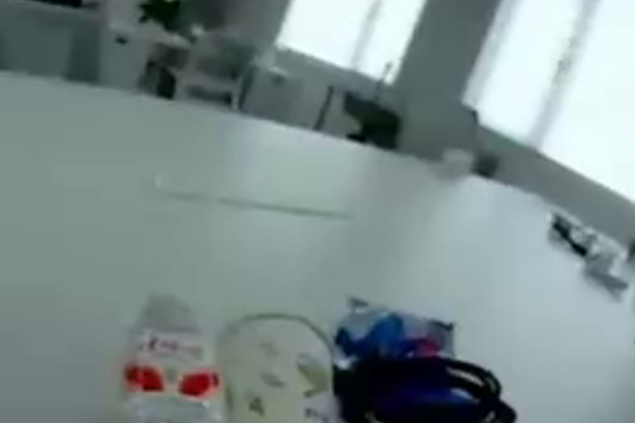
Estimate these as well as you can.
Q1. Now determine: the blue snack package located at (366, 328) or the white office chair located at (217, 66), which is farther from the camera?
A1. white office chair

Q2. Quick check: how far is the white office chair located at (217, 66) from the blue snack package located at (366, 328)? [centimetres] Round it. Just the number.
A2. 317

